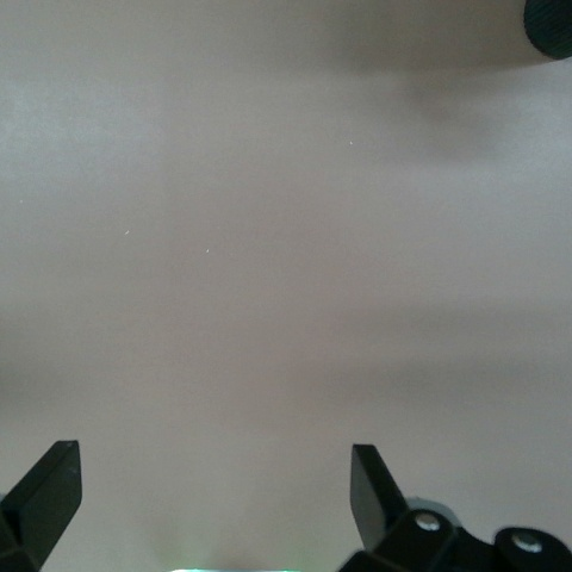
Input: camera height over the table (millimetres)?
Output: approximately 557 mm
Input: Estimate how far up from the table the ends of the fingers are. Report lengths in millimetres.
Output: approximately 408 mm
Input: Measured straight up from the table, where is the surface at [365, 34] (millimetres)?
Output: approximately 0 mm
